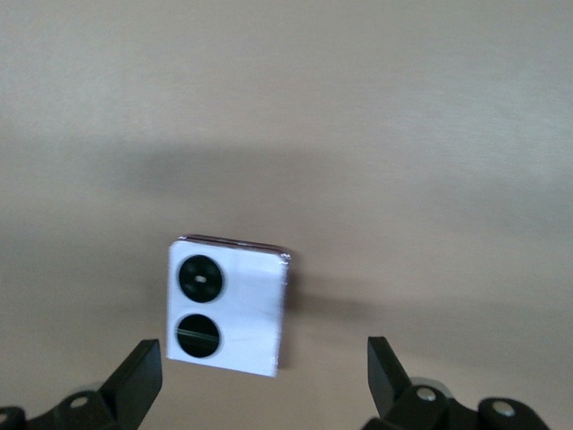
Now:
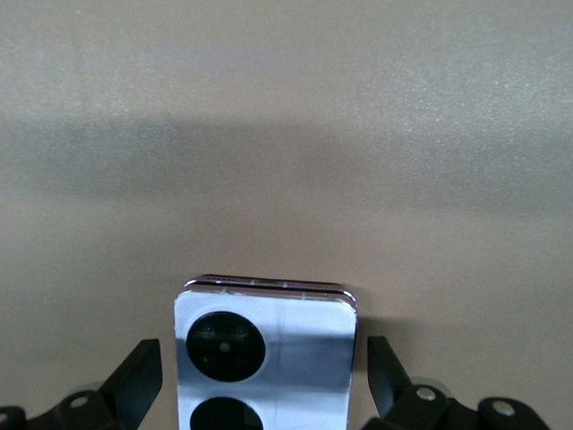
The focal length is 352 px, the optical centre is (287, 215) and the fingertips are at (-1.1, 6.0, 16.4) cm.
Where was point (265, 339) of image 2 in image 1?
[225, 275]
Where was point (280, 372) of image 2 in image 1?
[235, 299]
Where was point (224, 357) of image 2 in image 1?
[199, 286]
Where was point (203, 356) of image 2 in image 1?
[186, 283]
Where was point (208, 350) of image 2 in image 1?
[189, 280]
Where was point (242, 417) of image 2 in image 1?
[209, 328]
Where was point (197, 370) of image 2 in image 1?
[181, 293]
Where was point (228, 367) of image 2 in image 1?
[202, 293]
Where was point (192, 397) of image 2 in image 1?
[177, 313]
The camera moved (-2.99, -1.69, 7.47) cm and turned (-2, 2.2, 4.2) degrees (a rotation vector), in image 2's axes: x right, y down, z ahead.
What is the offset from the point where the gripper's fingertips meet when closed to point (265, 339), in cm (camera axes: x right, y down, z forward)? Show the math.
Same point in image 1: (225, 275)
Lens distortion: small
With the camera's turn undone = (225, 275) rotated by (2, -2.2, -4.2) degrees = (215, 268)
Disparity in y = 268 - 339 = -71 px
Pixels from centre = 268 - 215 = 53 px
Depth = (focal length × move down - pixels from centre × move ahead) / disparity = (352 × (-1.69) - 53 × 7.47) / (-71) = (-594.88 - 395.91) / (-71) = -990.79 / (-71) = 14.0 cm
Right of the camera = (x - centre x) × depth / focal length = (265 - 287) × 14.0 / 352 = -0.9 cm
Down from the camera = (y - centre y) × depth / focal length = (339 - 215) × 14.0 / 352 = 4.9 cm
Offset = (right, down, depth) - fingertips = (-0.9, 4.9, 14.0) - (-1.1, 6.0, 16.4) = (0.2, -1.1, -2.4) cm
Would the fingertips close on that exact spot? maybe
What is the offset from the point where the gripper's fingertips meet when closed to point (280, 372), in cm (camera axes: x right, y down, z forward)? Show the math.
Same point in image 1: (235, 299)
Lens distortion: small
With the camera's turn undone = (235, 299) rotated by (2, -2.2, -4.2) degrees = (227, 291)
Disparity in y = 291 - 372 = -81 px
Pixels from centre = 291 - 215 = 76 px
Depth = (focal length × move down - pixels from centre × move ahead) / disparity = (352 × (-1.69) - 76 × 7.47) / (-81) = (-594.88 - 567.72) / (-81) = -1162.6 / (-81) = 14.4 cm
Right of the camera = (x - centre x) × depth / focal length = (280 - 287) × 14.4 / 352 = -0.3 cm
Down from the camera = (y - centre y) × depth / focal length = (372 - 215) × 14.4 / 352 = 6.4 cm
Offset = (right, down, depth) - fingertips = (-0.3, 6.4, 14.4) - (-1.1, 6.0, 16.4) = (0.8, 0.4, -2.0) cm
Would the fingertips close on that exact spot? yes
